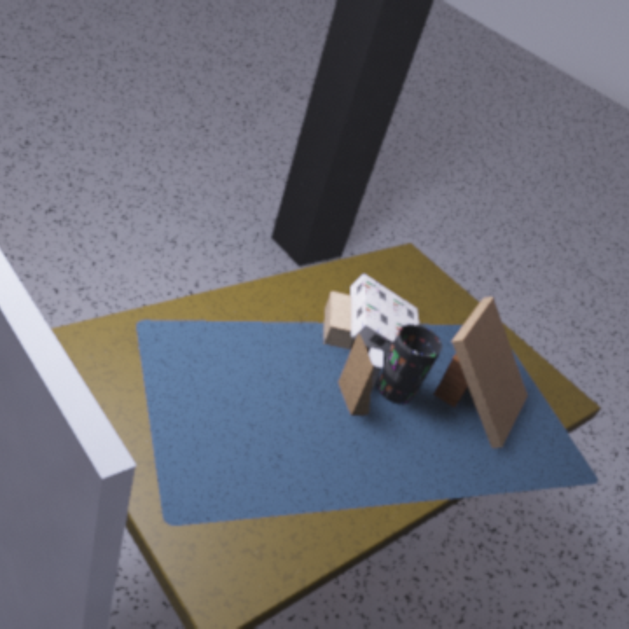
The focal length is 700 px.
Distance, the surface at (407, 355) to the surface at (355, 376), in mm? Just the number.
82
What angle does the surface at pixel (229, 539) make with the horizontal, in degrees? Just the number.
0
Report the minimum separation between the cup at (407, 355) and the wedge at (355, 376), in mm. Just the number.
34
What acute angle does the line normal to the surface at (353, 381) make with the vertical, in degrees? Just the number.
90
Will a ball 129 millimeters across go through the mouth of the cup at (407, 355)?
no
